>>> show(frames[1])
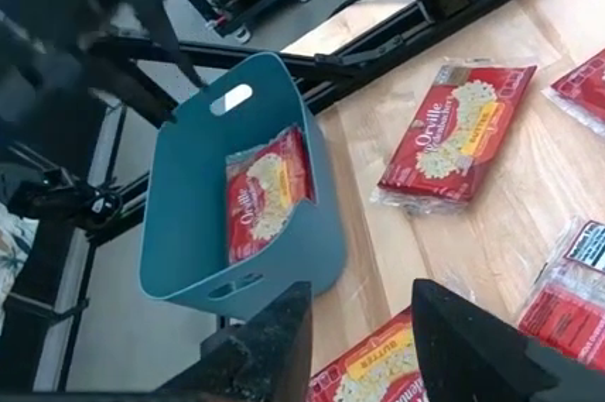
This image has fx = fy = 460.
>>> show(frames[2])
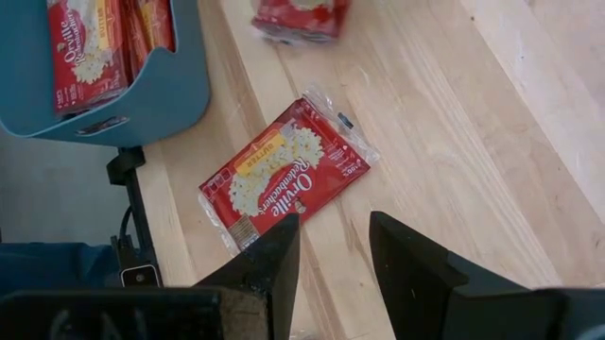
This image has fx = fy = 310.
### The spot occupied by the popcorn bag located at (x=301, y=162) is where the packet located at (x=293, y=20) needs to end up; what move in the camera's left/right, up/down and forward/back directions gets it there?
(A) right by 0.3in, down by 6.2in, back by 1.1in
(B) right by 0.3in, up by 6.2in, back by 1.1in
(A)

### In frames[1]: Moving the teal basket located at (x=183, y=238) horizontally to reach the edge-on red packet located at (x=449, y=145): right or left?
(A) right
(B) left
(A)

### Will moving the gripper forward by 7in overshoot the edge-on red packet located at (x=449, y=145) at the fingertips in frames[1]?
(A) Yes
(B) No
(B)

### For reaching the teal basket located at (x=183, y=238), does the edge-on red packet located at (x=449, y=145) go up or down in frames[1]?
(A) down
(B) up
(A)

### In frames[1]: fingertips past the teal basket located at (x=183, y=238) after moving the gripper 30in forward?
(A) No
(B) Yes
(B)

